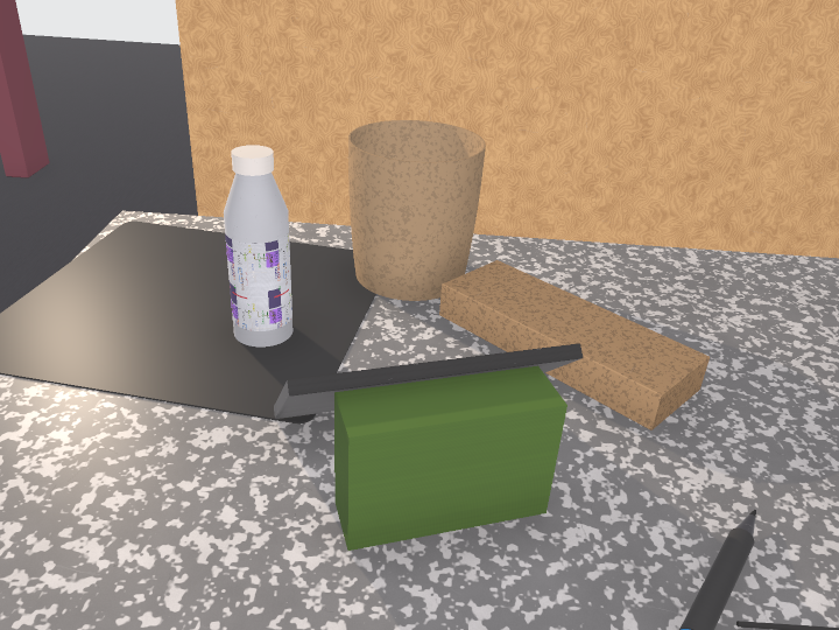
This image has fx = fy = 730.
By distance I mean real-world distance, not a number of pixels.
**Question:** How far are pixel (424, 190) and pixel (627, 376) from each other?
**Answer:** 22.2 cm.

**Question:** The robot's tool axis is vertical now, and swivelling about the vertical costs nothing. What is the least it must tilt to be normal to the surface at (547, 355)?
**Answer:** 47 degrees.

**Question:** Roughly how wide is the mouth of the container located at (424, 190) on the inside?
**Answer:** 11.9 cm.

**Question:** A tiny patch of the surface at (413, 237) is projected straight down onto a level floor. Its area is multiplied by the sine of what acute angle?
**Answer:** 3 degrees.

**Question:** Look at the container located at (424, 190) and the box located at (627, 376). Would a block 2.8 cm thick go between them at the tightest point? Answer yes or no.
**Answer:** No.

